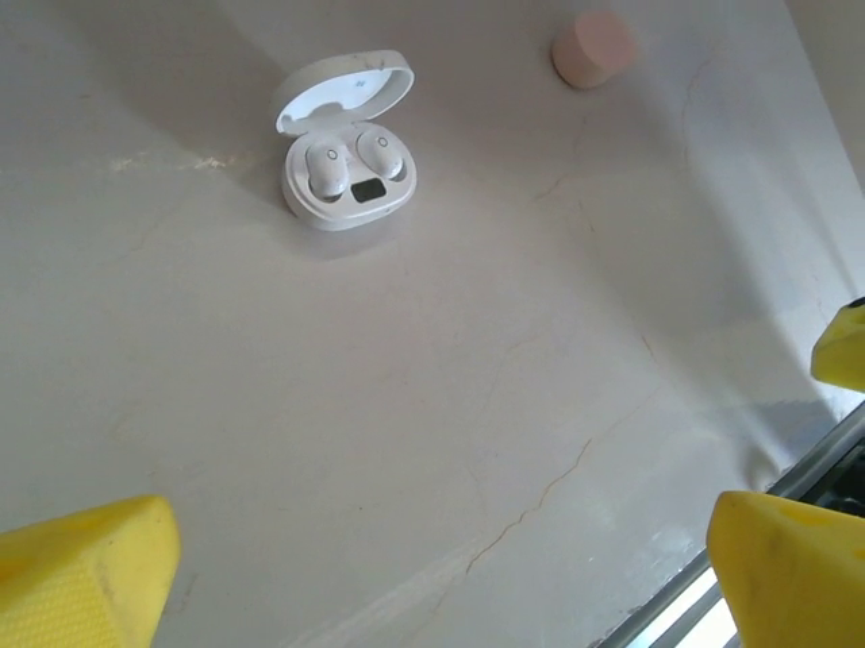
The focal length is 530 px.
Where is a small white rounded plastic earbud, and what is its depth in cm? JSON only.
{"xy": [326, 155], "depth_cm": 20.8}
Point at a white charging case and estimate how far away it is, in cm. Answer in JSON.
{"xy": [329, 101], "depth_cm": 20.4}
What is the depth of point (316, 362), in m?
0.207
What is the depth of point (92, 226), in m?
0.178
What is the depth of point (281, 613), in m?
0.180
